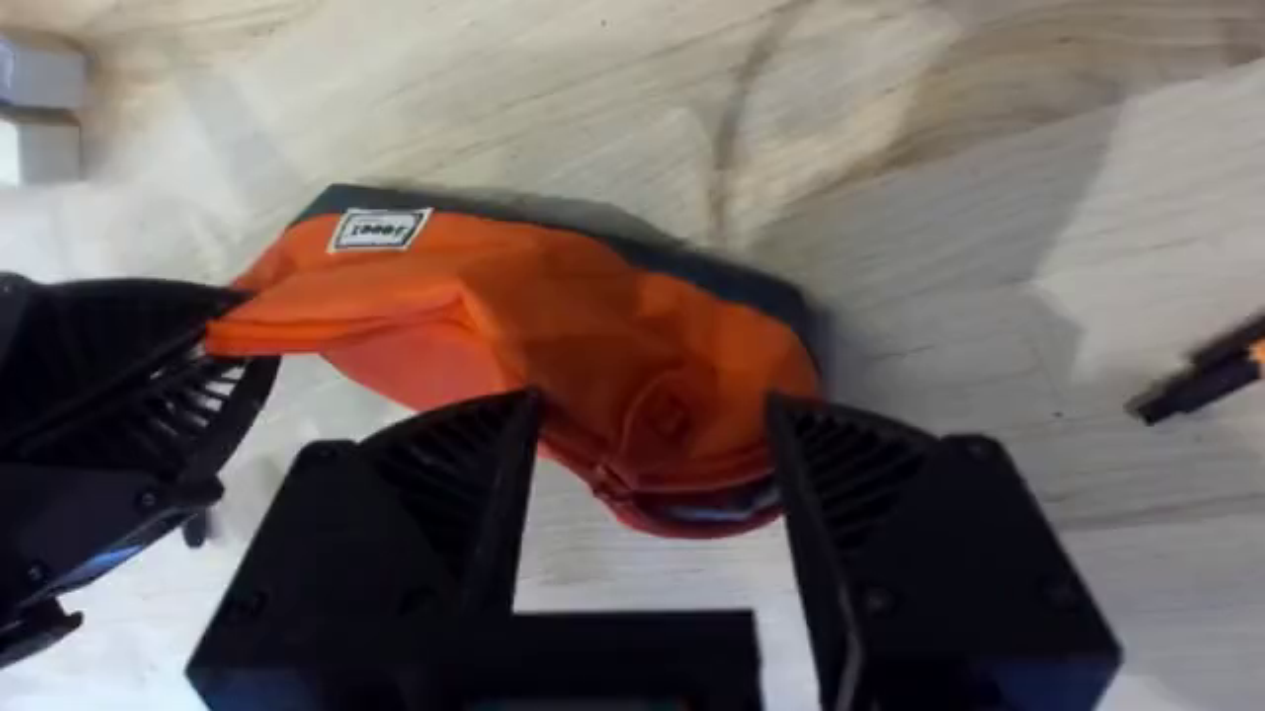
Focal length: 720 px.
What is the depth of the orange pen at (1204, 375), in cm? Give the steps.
Physical span ~ 1.6 cm
Endpoints: (1191, 352), (1219, 400)
Apparent span = sqrt((1219 - 1191)**2 + (400 - 352)**2) = 56 px
Distance from the camera = focal length * physical span / apparent span = 720 * 1.6 / 56 = 20.6 cm
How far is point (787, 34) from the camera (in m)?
0.24
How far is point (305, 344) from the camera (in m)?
0.23
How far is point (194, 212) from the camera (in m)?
0.35
